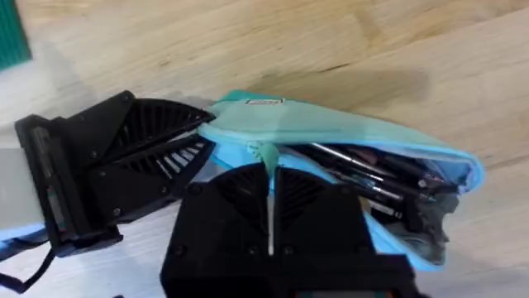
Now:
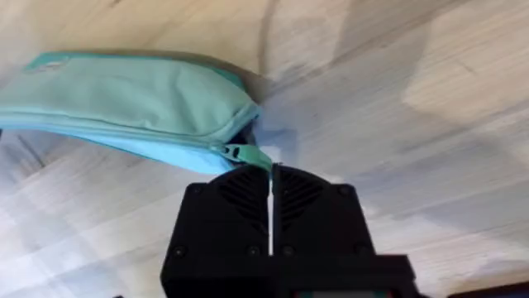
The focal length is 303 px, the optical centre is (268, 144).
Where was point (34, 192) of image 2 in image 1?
[148, 232]
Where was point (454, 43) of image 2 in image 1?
out of view
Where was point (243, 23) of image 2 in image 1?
[448, 113]
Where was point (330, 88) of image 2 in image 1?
[513, 181]
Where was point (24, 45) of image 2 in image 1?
[221, 84]
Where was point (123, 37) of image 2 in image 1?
[330, 100]
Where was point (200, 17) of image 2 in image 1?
[411, 100]
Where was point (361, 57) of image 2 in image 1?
out of view
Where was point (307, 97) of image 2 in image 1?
[491, 185]
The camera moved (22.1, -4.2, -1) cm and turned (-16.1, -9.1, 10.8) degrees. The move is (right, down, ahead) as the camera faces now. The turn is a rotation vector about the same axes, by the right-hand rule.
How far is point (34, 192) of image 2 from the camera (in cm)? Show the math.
Match in image 1: (148, 232)
Lens distortion: small
Without the rotation = (148, 232) rotated by (16.1, 9.1, -10.8) degrees = (214, 158)
Disparity in x = 214 - 34 = 180 px
Pixels from centre = 214 - 268 = -54 px
Depth = (focal length * move right - pixels from centre * move ahead) / disparity = (303 * 22.1 - (-54) * (-1)) / 180 = (6696.3 - 54) / 180 = 6642.3 / 180 = 36.9 cm
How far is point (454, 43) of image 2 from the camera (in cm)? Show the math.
Match in image 1: out of view, so can't triangulate
Estimated depth ~ 22.3 cm
